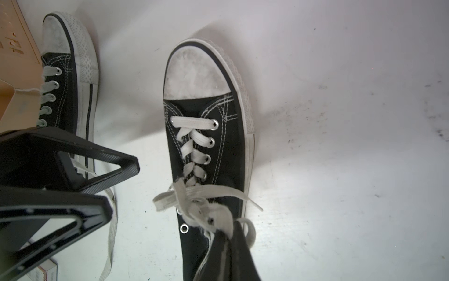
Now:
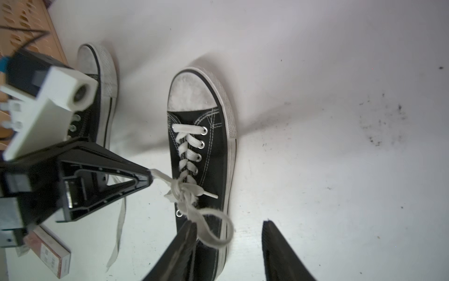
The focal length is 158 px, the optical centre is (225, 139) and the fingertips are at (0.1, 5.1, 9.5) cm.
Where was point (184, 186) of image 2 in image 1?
[191, 194]
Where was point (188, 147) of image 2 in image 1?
[193, 146]
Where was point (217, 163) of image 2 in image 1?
[232, 165]
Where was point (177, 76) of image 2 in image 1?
[175, 52]
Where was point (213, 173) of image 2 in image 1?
[226, 178]
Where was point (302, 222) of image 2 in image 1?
[340, 237]
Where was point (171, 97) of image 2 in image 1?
[168, 81]
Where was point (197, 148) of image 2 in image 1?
[205, 147]
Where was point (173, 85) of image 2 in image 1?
[170, 64]
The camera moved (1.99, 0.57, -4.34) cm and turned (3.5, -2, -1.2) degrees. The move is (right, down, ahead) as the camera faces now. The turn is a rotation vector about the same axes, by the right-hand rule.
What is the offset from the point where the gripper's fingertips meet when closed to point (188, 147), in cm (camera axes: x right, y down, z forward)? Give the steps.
Same point in image 1: (193, 146)
Lens distortion: small
With the camera's turn undone = (193, 146) rotated by (-3.5, 2, 1.2) degrees = (198, 155)
Shift in x = 198 − 188 = 10 px
Pixels from centre = 198 − 225 = -27 px
Depth = (focal length × move right − pixels from centre × move ahead) ÷ shift = (158 × 1.99 − (-27) × (-4.34)) ÷ 10 = (314.42 − 117.18) ÷ 10 = 197.24 ÷ 10 = 19.7 cm
Right of the camera = (x − centre x) × depth ÷ focal length = (188 − 225) × 19.7 ÷ 158 = -4.6 cm
Down from the camera = (y − centre y) × depth ÷ focal length = (147 − 139) × 19.7 ÷ 158 = 1.0 cm
Offset = (right, down, depth) − fingertips = (-4.6, 1.0, 19.7) − (0.1, 5.1, 9.5) = (-4.7, -4.1, 10.2) cm
Between the fingers? no
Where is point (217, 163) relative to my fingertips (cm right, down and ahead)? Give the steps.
Same point in image 1: (232, 165)
Lens distortion: small
With the camera's turn undone = (232, 165) rotated by (-3.5, 2, 1.2) degrees = (237, 175)
Shift in x = 237 − 217 = 20 px
Pixels from centre = 237 − 225 = 12 px
Depth = (focal length × move right − pixels from centre × move ahead) ÷ shift = (158 × 1.99 − 12 × (-4.34)) ÷ 20 = (314.42 − (-52.08)) ÷ 20 = 366.5 ÷ 20 = 18.3 cm
Right of the camera ≈ -0.9 cm
Down from the camera ≈ 2.5 cm
Offset = (right, down, depth) − fingertips = (-0.9, 2.5, 18.3) − (0.1, 5.1, 9.5) = (-1.0, -2.6, 8.8) cm
Between the fingers? no
